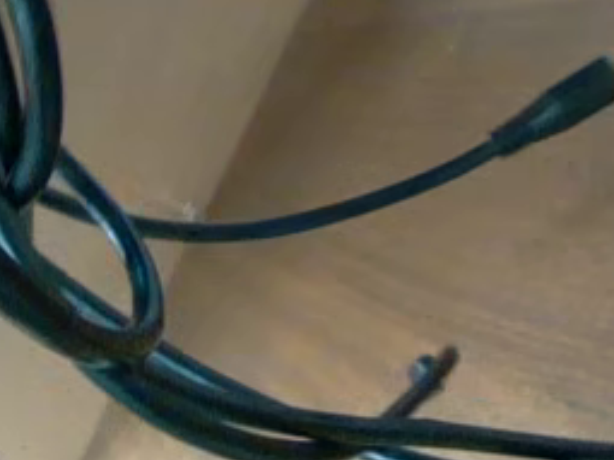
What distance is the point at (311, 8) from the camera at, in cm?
~101.5 centimeters
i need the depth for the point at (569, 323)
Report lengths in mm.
~453 millimeters
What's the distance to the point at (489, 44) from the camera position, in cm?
~64.3 centimeters
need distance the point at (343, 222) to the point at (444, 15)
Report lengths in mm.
~216 millimeters
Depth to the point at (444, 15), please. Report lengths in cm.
~72.3 centimeters
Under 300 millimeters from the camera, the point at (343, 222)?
Nope
